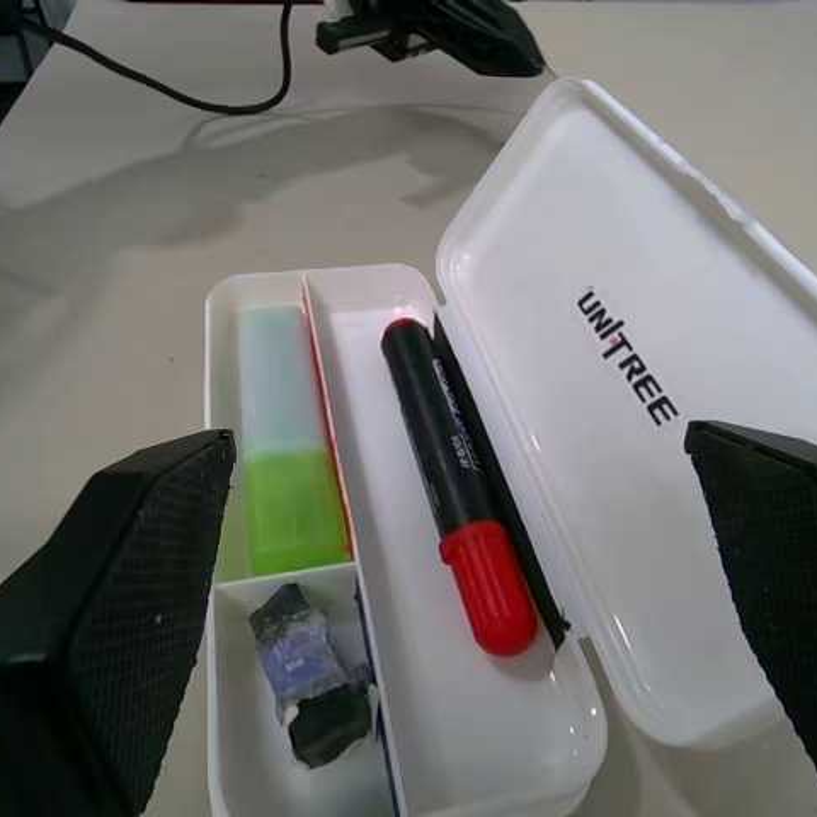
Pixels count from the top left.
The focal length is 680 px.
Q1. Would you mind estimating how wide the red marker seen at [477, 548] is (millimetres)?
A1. 17 millimetres

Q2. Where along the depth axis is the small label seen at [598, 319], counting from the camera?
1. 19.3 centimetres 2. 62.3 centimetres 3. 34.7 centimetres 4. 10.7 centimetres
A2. 1

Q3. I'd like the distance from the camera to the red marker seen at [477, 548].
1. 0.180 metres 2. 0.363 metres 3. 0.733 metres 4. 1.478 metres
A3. 1

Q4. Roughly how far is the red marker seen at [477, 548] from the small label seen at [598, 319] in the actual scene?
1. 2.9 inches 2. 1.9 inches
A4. 1

